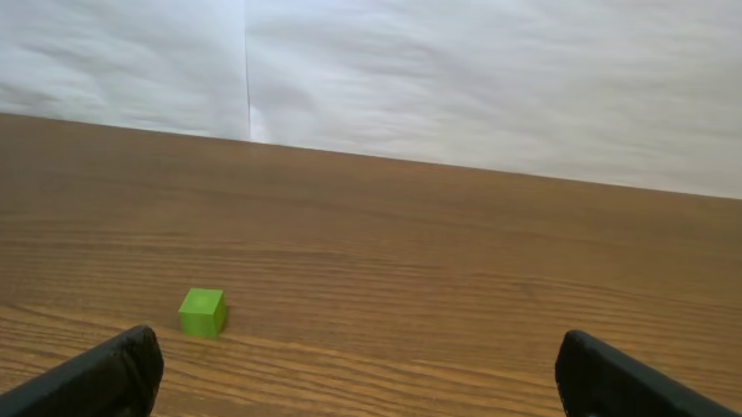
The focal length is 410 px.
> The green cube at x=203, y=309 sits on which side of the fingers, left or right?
left
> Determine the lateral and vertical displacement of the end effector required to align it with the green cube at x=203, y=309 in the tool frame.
left by 120 millimetres / down by 128 millimetres
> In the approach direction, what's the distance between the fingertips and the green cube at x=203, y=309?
~166 millimetres
